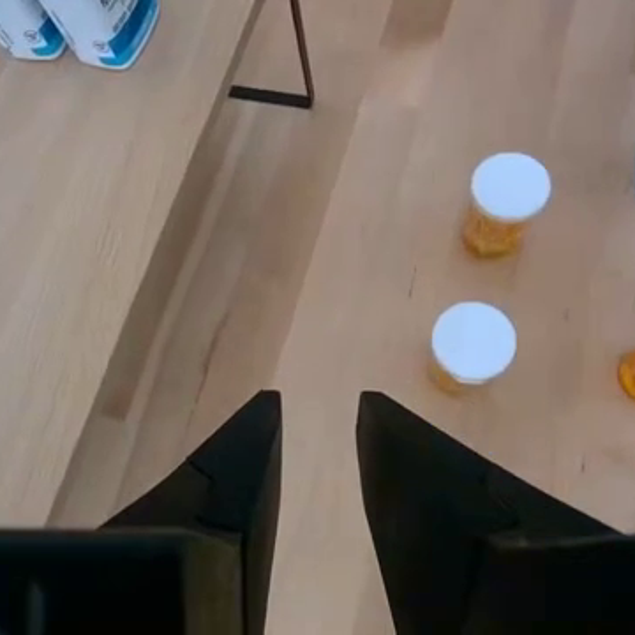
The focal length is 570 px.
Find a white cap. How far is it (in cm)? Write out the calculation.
Location: (471, 334)
Edges: (444, 312), (504, 372)
Apparent size = √((504 - 444)² + (372 - 312)²) = 85 px
Real size ≈ 4.6 cm
Distance from the camera = focal length · real size / apparent size = 570 · 4.6 / 85 = 30.8 cm
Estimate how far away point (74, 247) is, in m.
0.282
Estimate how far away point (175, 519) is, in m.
0.061
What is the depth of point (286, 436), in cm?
38.4
